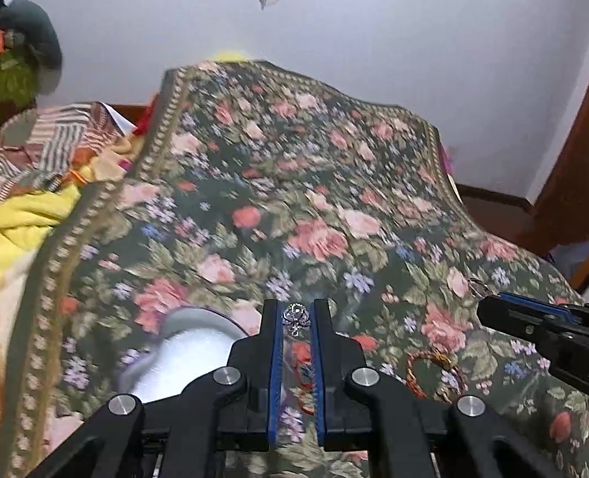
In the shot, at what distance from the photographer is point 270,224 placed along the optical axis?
1.146 ft

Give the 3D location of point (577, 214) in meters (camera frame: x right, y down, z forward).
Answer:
(1.756, -0.134, 1.583)

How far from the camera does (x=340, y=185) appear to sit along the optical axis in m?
0.518

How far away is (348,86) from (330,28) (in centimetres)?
30.5

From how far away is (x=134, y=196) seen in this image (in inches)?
13.93

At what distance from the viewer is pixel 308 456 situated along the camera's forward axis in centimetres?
19.0

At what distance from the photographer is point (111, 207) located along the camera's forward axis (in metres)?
0.340

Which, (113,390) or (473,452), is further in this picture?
(113,390)

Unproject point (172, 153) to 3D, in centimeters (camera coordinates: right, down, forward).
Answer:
(-20.7, -14.4, 54.1)

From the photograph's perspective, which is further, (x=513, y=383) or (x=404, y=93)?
(x=404, y=93)

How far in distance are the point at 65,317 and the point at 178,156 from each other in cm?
36.8

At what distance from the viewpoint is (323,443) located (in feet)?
0.224

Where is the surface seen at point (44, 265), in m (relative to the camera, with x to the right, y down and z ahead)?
(-0.238, 0.028, 0.261)

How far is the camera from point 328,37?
135.4 cm

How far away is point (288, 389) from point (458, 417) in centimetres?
18.8

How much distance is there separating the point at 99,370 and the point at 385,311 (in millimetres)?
257

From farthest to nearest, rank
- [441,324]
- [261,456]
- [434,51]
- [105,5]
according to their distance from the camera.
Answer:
[434,51]
[105,5]
[441,324]
[261,456]

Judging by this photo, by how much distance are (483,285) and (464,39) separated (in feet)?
5.311

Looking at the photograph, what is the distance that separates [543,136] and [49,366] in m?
2.577

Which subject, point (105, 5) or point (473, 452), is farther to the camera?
point (105, 5)

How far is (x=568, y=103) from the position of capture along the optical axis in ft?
5.302

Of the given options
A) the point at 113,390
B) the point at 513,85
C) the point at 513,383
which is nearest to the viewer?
the point at 113,390

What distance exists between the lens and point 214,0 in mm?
1180
